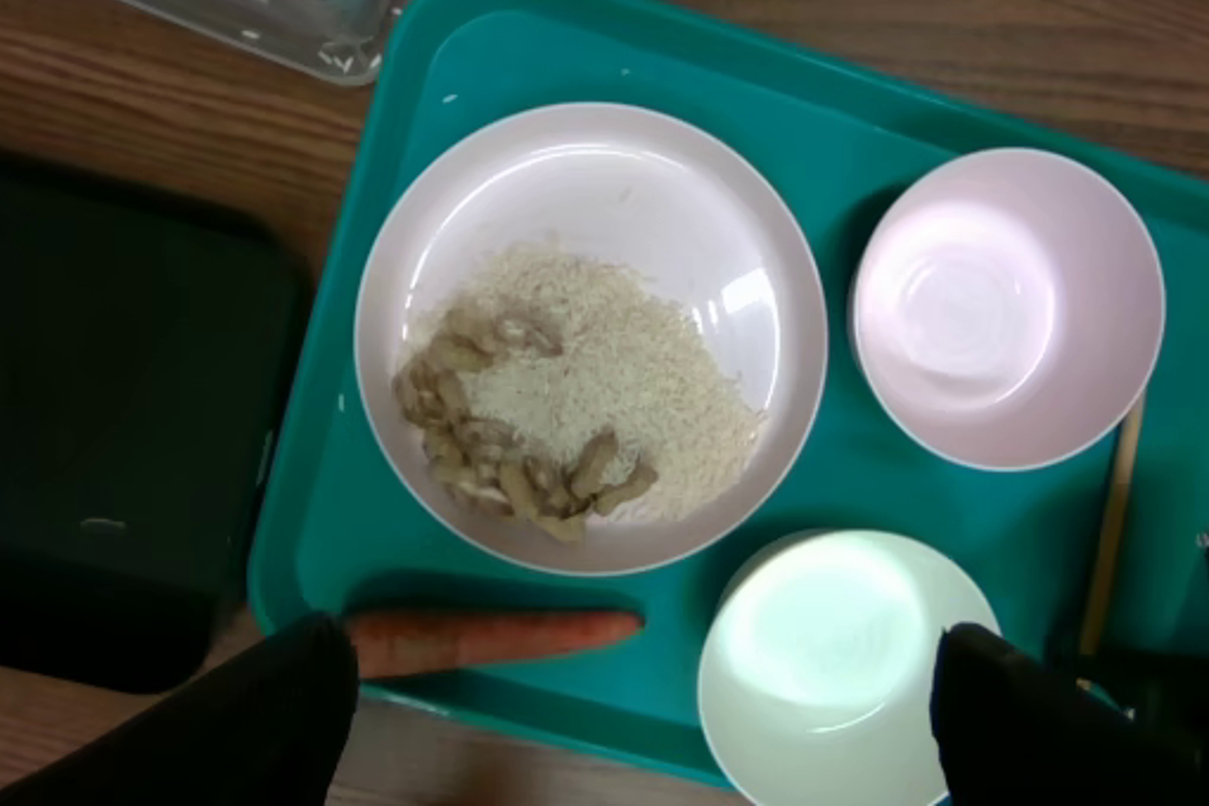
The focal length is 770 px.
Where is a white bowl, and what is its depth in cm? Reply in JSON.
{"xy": [1011, 292], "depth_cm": 32.5}
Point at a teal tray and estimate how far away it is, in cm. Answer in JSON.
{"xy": [520, 36], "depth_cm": 31.2}
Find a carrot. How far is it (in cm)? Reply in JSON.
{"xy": [411, 641], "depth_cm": 30.1}
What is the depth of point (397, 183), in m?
0.311
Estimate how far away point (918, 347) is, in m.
0.325
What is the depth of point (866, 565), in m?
0.323
